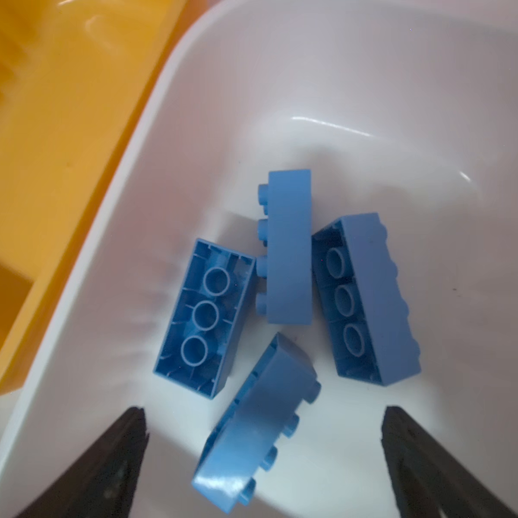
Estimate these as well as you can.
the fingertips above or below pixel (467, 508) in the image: above
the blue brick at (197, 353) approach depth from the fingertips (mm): 43
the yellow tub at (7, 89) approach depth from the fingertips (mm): 167
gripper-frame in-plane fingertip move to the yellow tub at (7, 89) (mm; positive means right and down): [-171, -94]
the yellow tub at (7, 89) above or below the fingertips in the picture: above
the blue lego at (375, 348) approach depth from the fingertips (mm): 23
